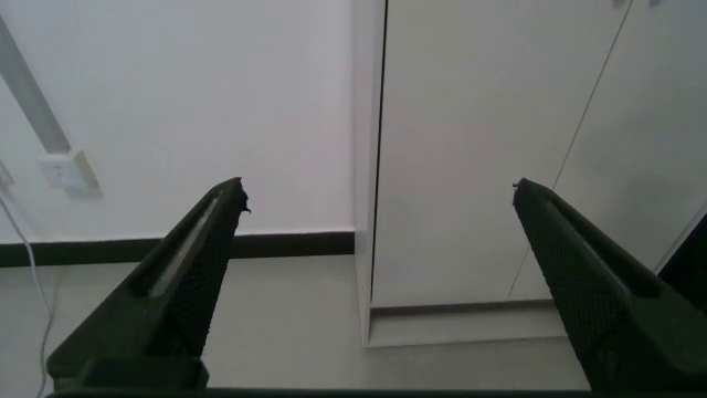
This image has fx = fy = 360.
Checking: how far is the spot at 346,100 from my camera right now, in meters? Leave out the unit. 0.736
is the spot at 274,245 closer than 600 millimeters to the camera No.
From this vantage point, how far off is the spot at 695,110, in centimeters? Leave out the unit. 47.4
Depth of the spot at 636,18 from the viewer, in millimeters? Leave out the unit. 407
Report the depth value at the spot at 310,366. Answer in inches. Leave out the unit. 28.8
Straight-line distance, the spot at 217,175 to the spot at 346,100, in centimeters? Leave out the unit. 33.4
